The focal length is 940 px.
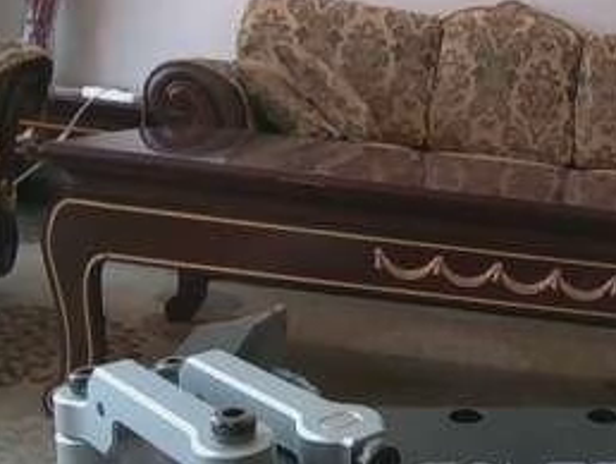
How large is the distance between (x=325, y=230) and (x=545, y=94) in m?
1.864

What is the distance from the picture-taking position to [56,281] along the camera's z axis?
184.6 centimetres

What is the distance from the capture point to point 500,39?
337.1 cm

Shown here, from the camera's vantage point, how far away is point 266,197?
174.9cm

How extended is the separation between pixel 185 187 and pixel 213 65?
4.221ft

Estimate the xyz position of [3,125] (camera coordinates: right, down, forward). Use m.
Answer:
(-0.749, -0.274, 2.471)

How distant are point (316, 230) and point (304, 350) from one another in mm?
707

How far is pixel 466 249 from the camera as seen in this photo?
5.620ft

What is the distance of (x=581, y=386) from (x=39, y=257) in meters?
1.689

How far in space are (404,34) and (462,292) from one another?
6.178ft

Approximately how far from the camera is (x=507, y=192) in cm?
174.6

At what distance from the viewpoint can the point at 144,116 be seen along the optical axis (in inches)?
117.47

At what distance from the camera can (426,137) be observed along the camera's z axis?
3.393m

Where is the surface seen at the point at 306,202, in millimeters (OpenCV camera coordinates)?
(1, -57, 1739)

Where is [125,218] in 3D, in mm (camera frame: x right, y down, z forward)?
(-327, -29, 1802)

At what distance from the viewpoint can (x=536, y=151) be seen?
329.2cm

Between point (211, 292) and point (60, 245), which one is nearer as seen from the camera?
point (60, 245)

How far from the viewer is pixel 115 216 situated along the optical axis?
5.918ft

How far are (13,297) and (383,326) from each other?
0.978m
